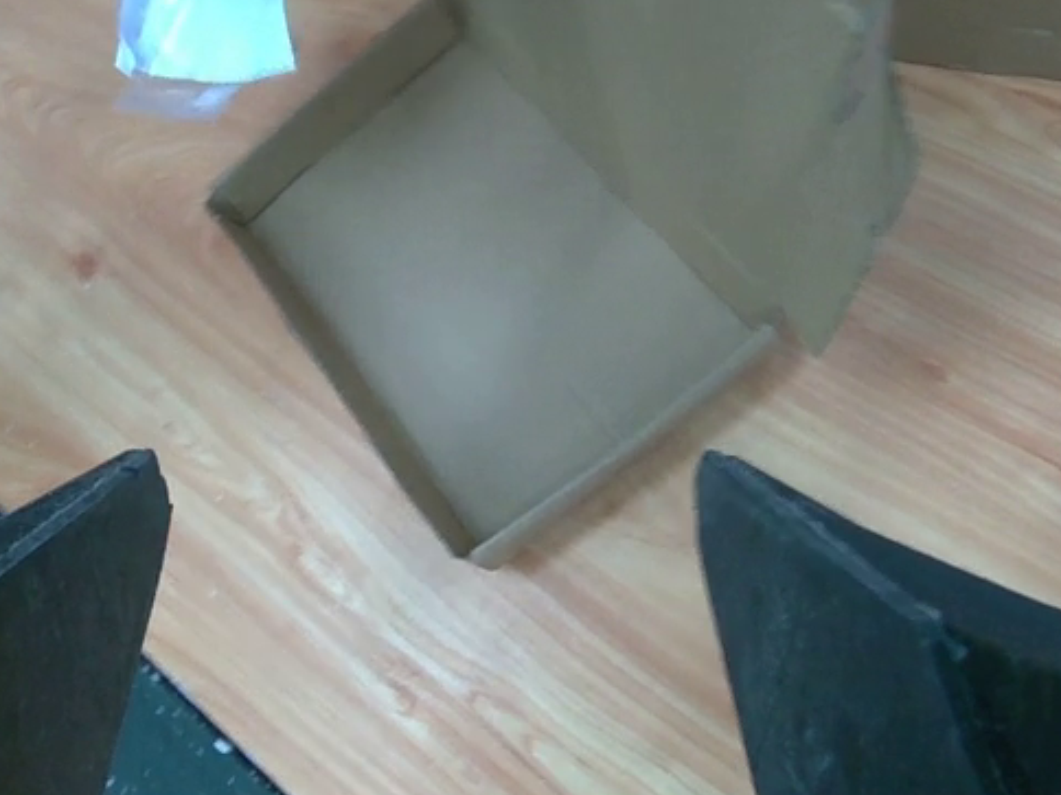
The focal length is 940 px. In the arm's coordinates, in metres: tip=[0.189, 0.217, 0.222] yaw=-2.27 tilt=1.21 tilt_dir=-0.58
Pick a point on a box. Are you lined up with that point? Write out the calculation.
Box: pixel (586, 185)
Going straight down, the gripper lands at: (609, 586)
Error right in the picture ≈ 0.001 m
Error up in the picture ≈ 0.159 m
Picture right, in the arm's axes = (cos(yaw), sin(yaw)) = (cos(-2.27), sin(-2.27)) = (-0.644, -0.765)
Picture up, in the arm's axes = (-sin(yaw), cos(yaw)) = (0.765, -0.644)
Move = error right * picture right + error up * picture up = 0.001 * (-0.644, -0.765) + 0.159 * (0.765, -0.644) = (0.121, -0.103) m
Target = tip + move = (0.189, 0.217) + (0.121, -0.103) = (0.310, 0.114) m
Distance to move = sqrt(0.121^2 + (-0.103)^2) = 0.159 m
Lined up (within 0.02 m)? 0.159 >= 0.02, so no
